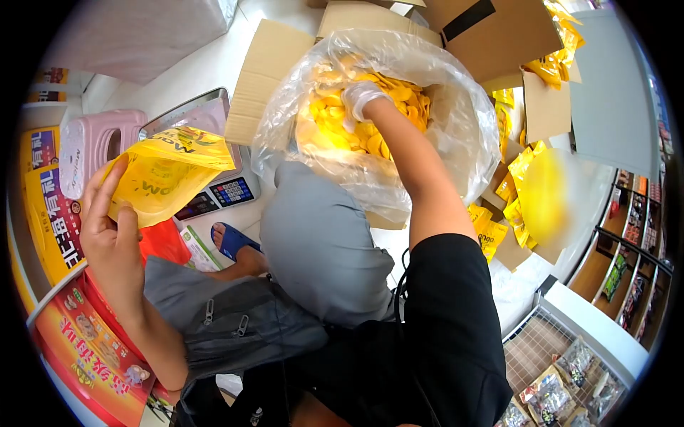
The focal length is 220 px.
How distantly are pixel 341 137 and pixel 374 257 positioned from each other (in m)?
0.331

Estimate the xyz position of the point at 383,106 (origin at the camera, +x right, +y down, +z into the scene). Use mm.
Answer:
(74, -196, 380)

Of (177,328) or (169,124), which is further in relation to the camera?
(169,124)

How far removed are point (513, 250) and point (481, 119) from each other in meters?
0.735

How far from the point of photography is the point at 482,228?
720 mm

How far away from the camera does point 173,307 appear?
255 mm

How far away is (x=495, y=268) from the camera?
788 mm

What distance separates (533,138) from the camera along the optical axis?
0.316 metres

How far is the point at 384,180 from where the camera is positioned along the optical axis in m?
0.500

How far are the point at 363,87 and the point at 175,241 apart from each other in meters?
0.682

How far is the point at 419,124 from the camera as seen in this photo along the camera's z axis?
0.556 metres

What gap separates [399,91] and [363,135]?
18.4 centimetres

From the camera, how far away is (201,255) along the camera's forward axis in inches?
24.06

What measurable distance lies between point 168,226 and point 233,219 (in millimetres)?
223

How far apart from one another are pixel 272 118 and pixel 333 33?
0.216m

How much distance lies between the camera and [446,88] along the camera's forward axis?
45.8 cm

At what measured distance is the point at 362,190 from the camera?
48.4cm

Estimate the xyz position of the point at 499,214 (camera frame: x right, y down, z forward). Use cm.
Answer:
(56.6, 1.9, 65.7)

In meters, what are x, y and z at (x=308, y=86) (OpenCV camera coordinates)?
(-0.067, -0.230, 0.362)
